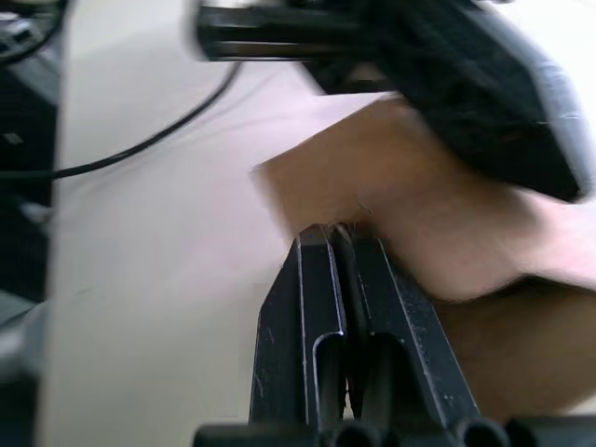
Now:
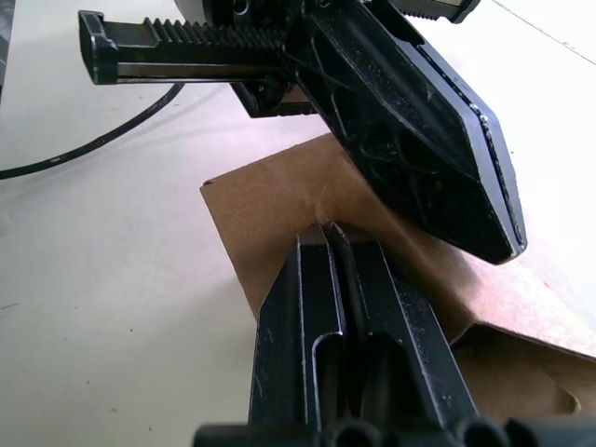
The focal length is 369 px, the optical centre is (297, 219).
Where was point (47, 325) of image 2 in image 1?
[122, 306]
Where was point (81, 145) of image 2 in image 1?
[144, 141]
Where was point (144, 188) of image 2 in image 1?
[204, 178]
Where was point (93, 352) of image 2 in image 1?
[165, 331]
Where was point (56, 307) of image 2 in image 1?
[129, 290]
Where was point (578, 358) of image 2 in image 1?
out of view
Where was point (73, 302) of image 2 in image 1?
[144, 284]
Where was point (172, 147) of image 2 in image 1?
[229, 139]
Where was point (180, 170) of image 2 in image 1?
[237, 160]
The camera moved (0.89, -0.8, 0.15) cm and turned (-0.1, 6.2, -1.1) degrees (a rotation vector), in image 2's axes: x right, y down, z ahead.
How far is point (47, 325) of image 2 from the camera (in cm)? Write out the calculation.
In image 1: (122, 306)
Lens distortion: small
With the camera's turn undone = (122, 306) rotated by (0.1, -6.2, 1.1) degrees = (69, 307)
Shift in x = 69 - 47 = 22 px
Pixels from centre = 69 - 297 = -228 px
Depth = (focal length * move right - pixels from centre * move ahead) / shift = (369 * 0.89 - (-228) * 0.15) / 22 = (328.41 - (-34.2)) / 22 = 362.61 / 22 = 16.5 cm
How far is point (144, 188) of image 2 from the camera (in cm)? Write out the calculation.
In image 1: (204, 178)
Lens distortion: small
With the camera's turn undone = (204, 178) rotated by (0.1, -6.2, 1.1) degrees = (161, 174)
Shift in x = 161 - 144 = 17 px
Pixels from centre = 161 - 297 = -136 px
Depth = (focal length * move right - pixels from centre * move ahead) / shift = (369 * 0.89 - (-136) * 0.15) / 17 = (328.41 - (-20.4)) / 17 = 348.81 / 17 = 20.5 cm
